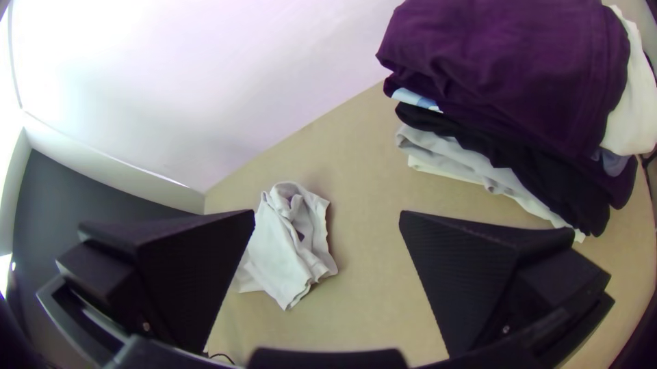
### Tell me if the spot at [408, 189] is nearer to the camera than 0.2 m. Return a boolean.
false

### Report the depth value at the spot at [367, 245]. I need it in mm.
374 mm

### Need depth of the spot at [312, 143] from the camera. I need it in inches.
21.7 in

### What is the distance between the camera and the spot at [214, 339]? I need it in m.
0.555 m

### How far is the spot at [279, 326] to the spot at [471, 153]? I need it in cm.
51.2 cm

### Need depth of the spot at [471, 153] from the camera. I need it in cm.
25.5 cm

